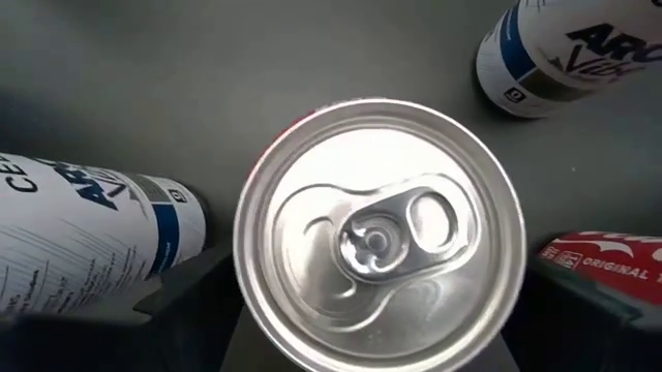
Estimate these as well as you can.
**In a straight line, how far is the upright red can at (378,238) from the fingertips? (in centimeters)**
4 cm away.

